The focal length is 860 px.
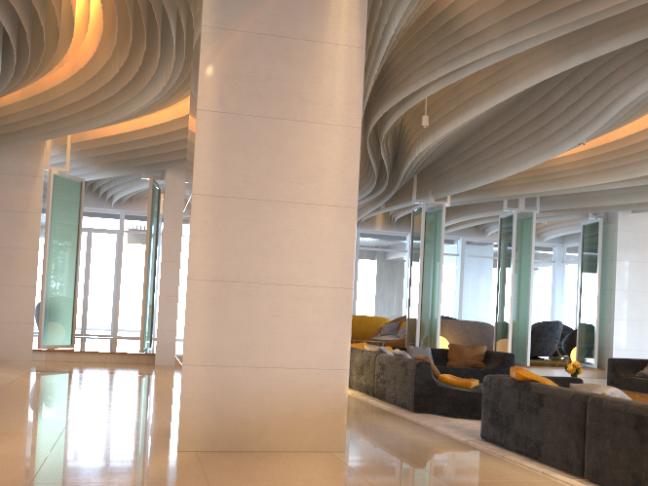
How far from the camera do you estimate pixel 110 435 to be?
6932 millimetres

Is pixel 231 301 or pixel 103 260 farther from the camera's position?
pixel 103 260

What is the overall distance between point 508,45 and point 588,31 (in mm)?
782

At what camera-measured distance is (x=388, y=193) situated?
17.8 m

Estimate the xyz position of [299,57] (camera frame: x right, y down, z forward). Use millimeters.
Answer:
(-179, -1404, 6688)

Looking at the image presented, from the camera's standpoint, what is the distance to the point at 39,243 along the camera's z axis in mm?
15708

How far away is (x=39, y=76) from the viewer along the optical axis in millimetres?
11641

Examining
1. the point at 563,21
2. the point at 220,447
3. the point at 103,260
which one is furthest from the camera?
the point at 103,260

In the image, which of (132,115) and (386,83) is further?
(132,115)

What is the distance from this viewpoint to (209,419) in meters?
6.35

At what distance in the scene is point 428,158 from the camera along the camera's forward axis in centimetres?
1468

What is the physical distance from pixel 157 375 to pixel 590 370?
9.28 m

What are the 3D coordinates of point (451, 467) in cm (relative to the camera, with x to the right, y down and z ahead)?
(91, 159, 603)

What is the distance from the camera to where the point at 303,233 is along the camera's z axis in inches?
260

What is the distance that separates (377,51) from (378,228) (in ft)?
50.7

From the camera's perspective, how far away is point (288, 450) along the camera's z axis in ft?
21.2

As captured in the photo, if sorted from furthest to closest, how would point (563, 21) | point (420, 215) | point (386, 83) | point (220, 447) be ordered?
1. point (420, 215)
2. point (386, 83)
3. point (563, 21)
4. point (220, 447)

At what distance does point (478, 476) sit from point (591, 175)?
9.82 m

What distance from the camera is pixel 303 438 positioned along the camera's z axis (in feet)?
21.3

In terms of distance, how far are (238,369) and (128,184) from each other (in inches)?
521

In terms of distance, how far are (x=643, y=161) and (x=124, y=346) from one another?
11020 mm

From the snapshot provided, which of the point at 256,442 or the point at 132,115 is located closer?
the point at 256,442

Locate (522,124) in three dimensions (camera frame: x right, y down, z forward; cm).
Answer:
(278, -166, 1200)
